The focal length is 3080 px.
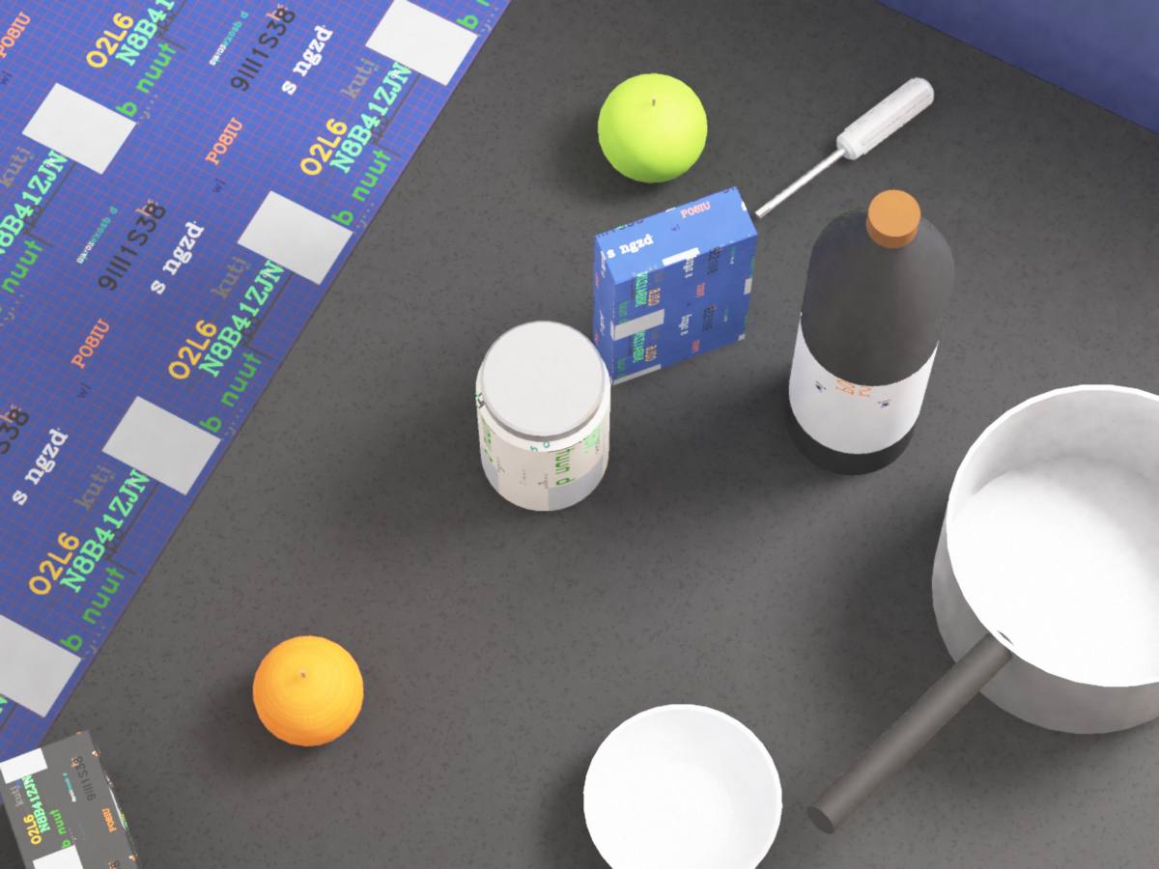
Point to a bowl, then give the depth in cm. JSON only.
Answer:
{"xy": [682, 793], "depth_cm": 197.7}

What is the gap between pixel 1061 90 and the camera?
2.17 meters

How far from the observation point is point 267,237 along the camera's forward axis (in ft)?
9.65

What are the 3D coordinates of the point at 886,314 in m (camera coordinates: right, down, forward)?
(0.182, -0.072, 1.834)

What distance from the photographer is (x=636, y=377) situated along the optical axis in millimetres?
2086

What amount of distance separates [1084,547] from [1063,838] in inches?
7.76

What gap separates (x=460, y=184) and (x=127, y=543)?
809 mm

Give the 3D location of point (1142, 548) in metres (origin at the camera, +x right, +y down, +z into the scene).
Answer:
(0.372, 0.076, 2.038)

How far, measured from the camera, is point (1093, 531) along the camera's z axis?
204.2 centimetres

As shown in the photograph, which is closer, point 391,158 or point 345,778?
point 345,778

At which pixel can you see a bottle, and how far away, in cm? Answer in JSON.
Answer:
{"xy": [867, 334], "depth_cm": 184.6}

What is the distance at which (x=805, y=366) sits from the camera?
1.95 meters

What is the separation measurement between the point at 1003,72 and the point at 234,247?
99.1 cm

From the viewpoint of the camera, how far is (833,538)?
2.04 m

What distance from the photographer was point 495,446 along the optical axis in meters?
1.97

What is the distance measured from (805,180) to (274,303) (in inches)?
35.66

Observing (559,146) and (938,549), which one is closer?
(938,549)

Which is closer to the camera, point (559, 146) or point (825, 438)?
point (825, 438)

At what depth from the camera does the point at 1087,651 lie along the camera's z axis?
2.01 m
